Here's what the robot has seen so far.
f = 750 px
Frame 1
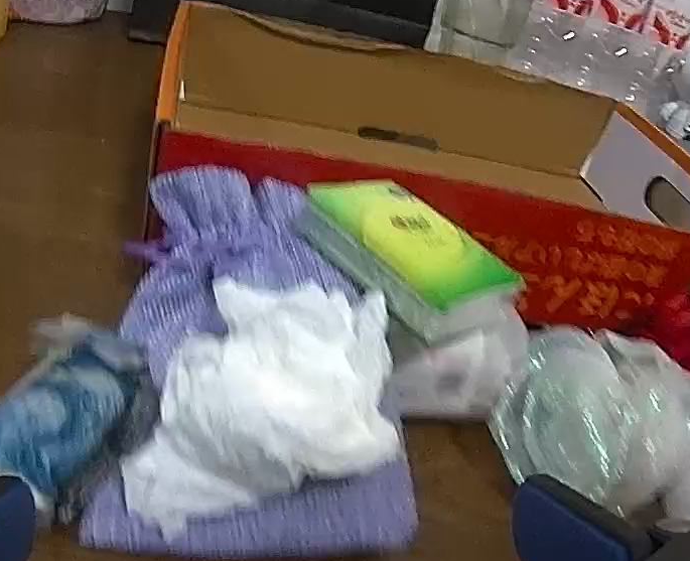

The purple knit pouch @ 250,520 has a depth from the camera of twenty centimetres.
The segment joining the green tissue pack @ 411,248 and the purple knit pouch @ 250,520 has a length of ten centimetres.
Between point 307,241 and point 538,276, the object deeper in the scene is point 538,276.
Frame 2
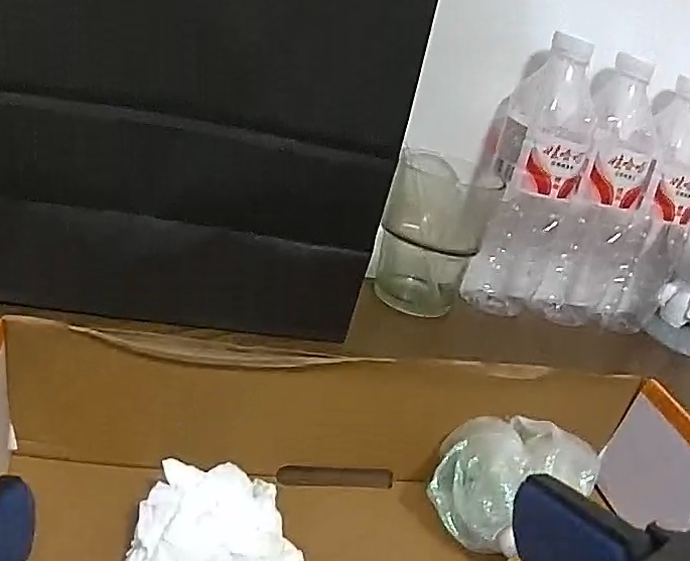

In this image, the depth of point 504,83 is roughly fifty-seven centimetres.
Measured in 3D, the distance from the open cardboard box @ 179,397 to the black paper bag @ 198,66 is nineteen centimetres.
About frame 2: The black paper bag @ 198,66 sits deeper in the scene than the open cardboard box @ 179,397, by nine centimetres.
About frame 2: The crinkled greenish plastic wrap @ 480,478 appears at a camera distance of thirty-two centimetres.
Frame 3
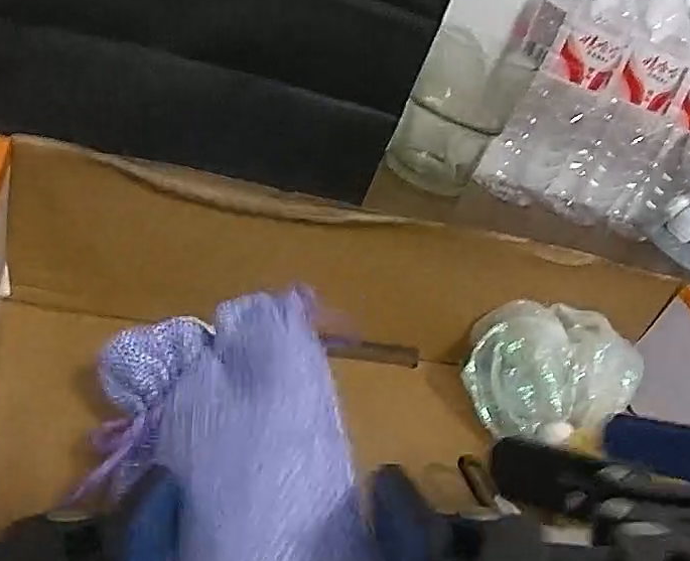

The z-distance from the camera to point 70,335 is twenty-seven centimetres.
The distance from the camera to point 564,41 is fifty centimetres.
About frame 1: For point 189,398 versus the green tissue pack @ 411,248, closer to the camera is point 189,398.
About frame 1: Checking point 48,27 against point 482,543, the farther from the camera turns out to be point 48,27.
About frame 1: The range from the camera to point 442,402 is twenty-six centimetres.
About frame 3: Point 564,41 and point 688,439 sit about thirty-five centimetres from each other.
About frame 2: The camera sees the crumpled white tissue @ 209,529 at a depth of twenty-seven centimetres.
